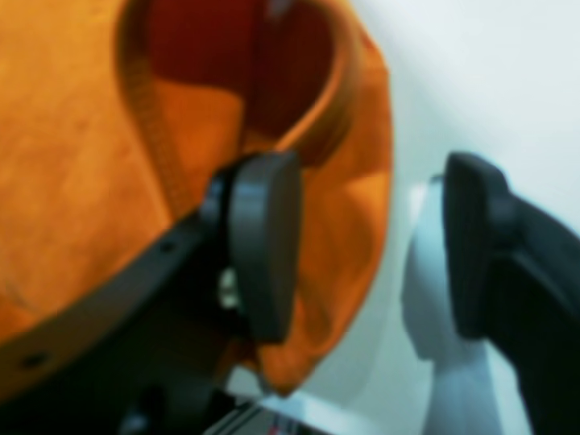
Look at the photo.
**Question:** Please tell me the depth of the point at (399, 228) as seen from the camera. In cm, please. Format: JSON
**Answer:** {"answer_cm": 12.5}

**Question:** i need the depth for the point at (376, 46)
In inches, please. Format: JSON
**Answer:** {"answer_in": 4.9}

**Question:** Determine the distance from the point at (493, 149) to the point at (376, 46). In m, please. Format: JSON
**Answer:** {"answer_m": 0.044}

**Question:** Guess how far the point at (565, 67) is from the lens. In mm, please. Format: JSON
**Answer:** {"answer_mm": 105}

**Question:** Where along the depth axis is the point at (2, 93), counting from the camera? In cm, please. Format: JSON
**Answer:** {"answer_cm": 16.7}

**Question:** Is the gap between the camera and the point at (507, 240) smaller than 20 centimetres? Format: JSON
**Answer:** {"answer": true}

